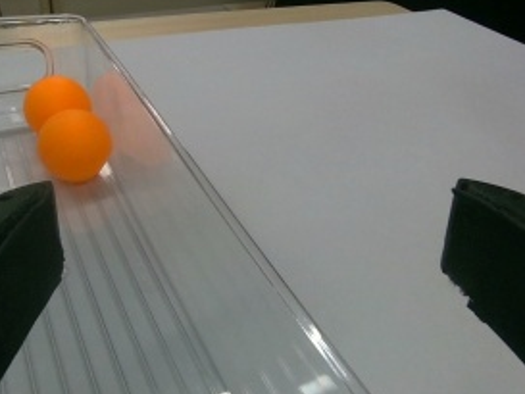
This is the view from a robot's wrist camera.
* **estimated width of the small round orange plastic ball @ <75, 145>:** 37 mm
